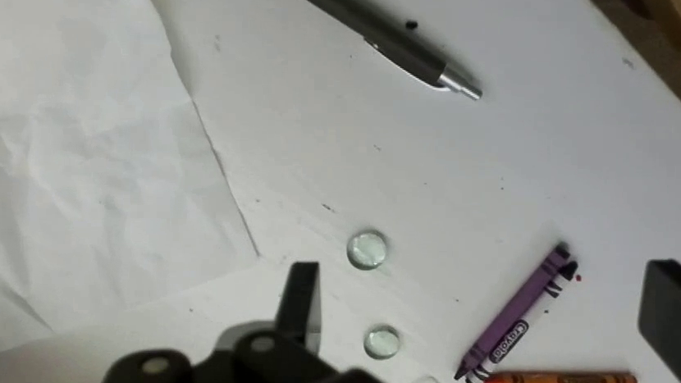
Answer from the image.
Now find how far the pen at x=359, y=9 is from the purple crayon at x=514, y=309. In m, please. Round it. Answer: 0.17
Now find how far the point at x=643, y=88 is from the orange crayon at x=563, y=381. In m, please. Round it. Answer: 0.16
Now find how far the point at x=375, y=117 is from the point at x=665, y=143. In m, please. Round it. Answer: 0.15
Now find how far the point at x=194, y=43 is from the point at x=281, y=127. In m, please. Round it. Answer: 0.05
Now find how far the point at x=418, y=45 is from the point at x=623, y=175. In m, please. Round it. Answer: 0.13
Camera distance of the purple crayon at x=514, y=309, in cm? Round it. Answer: 31
